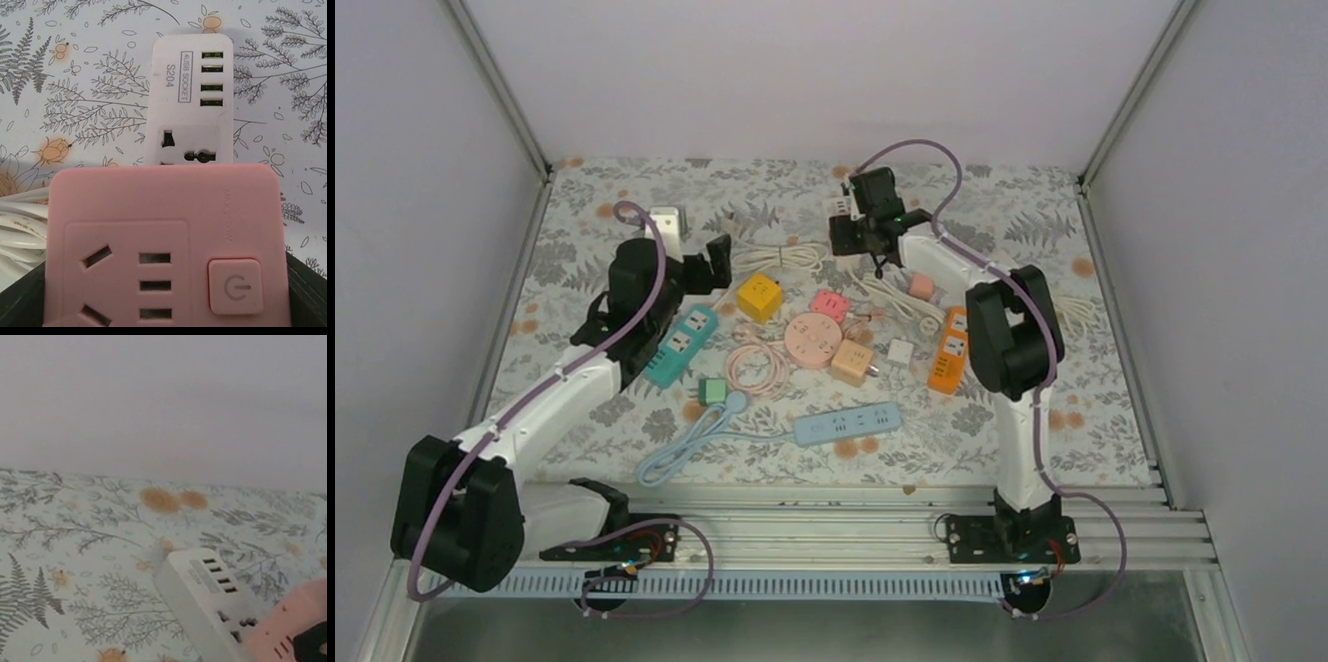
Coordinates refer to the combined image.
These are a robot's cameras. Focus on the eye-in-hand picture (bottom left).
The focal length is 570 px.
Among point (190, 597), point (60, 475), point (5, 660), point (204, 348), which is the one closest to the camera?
point (5, 660)

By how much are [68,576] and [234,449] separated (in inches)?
9.51

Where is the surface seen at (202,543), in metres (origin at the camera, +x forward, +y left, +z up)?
(0.542, -0.033, -0.043)

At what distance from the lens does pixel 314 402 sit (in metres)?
0.597

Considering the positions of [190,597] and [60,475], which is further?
[60,475]

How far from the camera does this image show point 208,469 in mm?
613

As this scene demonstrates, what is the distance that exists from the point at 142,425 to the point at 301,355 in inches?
5.98

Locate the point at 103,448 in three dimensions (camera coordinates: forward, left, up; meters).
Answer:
(0.550, 0.059, 0.048)

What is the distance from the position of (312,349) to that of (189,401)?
11.4 centimetres

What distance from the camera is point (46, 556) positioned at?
17.87 inches

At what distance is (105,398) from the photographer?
0.514 metres

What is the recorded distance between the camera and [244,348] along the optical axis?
528 mm

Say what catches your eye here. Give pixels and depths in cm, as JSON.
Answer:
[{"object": "white strip", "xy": [211, 608], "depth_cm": 43.1}, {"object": "pink adapter", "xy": [291, 618], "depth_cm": 35.8}]

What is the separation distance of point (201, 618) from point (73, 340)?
0.242 meters

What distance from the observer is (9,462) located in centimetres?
52.4

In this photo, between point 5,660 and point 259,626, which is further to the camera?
point 259,626

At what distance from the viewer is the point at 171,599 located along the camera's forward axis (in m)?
0.458

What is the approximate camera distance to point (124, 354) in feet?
1.613
